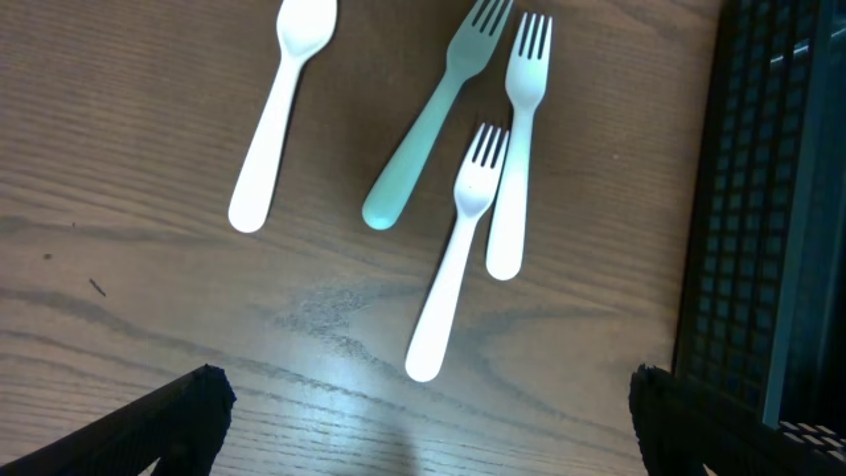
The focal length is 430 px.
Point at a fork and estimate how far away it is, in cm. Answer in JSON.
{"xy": [480, 171], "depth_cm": 26.4}
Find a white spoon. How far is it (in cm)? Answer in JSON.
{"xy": [307, 19], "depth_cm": 25.4}
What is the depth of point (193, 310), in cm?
25.9
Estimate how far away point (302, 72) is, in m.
0.260
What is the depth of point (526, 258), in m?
0.272
